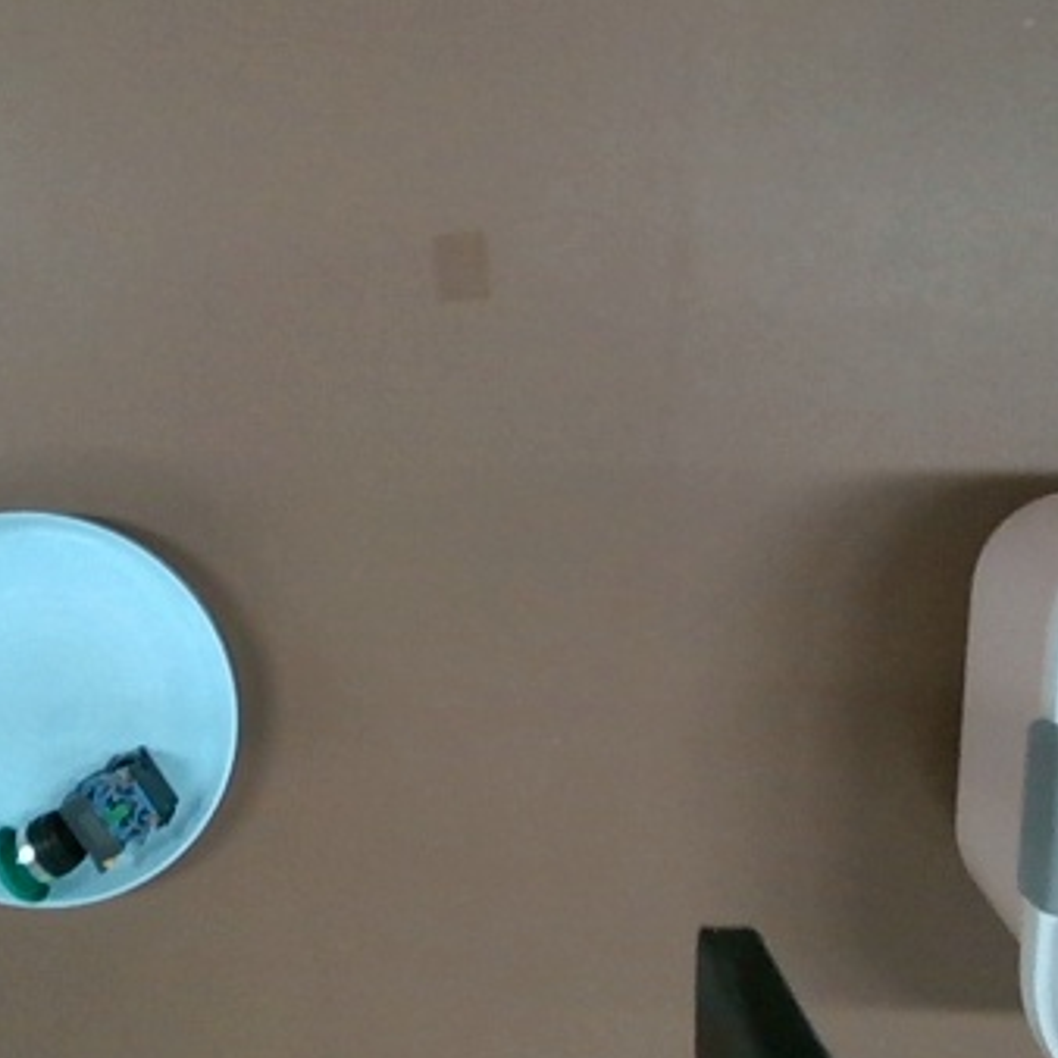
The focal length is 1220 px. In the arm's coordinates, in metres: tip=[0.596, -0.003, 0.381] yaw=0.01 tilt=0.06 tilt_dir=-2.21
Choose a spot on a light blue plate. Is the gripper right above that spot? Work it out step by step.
Light blue plate: pixel (26, 646)
Where the gripper would land: (430, 517)
Error right in the picture ≈ -0.189 m
Error up in the picture ≈ -0.056 m
Picture right, in the arm's axes = (cos(yaw), sin(yaw)) = (cos(0.01), sin(0.01)) = (1.000, 0.010)
Picture up, in the arm's axes = (-sin(yaw), cos(yaw)) = (-0.010, 1.000)
Move = error right · picture right + error up · picture up = -0.189 · (1.000, 0.010) + (-0.056) · (-0.010, 1.000) = (-0.188, -0.058) m
Target = tip + move = (0.596, -0.003) + (-0.188, -0.058) = (0.408, -0.061) m
Length of the move = √((-0.188)² + (-0.058)²) = 0.197 m
Lined up (within 0.02 m)? 0.197 ≥ 0.02, so no
